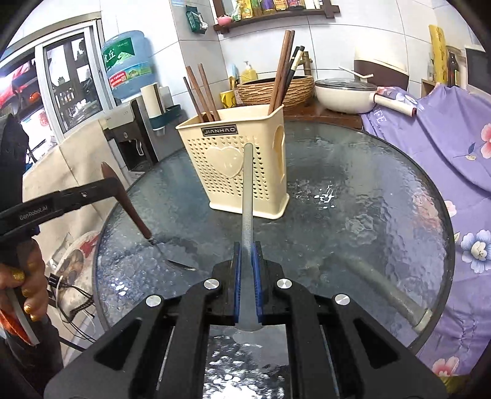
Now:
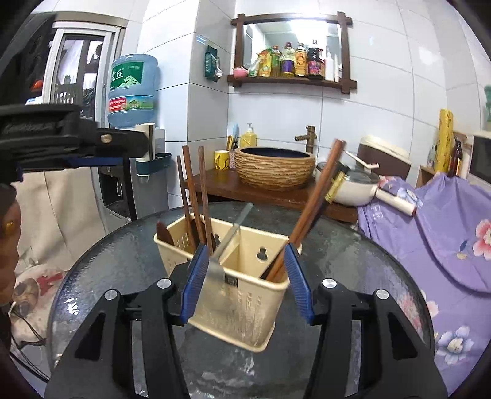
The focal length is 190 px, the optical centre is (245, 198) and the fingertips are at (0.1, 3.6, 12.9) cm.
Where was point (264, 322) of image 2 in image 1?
[270, 174]
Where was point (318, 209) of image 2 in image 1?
[285, 80]
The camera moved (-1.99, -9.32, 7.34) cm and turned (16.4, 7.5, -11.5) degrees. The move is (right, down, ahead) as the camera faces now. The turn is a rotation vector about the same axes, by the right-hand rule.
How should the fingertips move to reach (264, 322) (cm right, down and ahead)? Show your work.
Match in image 1: (270, 174)
Lens distortion: too large to triangulate
Depth by eye ≈ 16.1 cm
Right of the camera ≈ 1.9 cm
Down from the camera ≈ 12.6 cm
From the fingertips = (right, down, depth) − fingertips = (1.9, 12.6, 16.1) − (0.1, 3.6, 12.9) = (1.8, 9.0, 3.2) cm
Would the fingertips close on that exact spot? no
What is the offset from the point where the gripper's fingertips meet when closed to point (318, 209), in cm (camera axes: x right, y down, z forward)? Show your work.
Match in image 1: (285, 80)
Lens distortion: too large to triangulate
Depth by eye ≈ 16.7 cm
Right of the camera ≈ 6.8 cm
Down from the camera ≈ 1.1 cm
From the fingertips = (right, down, depth) − fingertips = (6.8, 1.1, 16.7) − (0.1, 3.6, 12.9) = (6.7, -2.5, 3.8) cm
Would the fingertips close on that exact spot? no
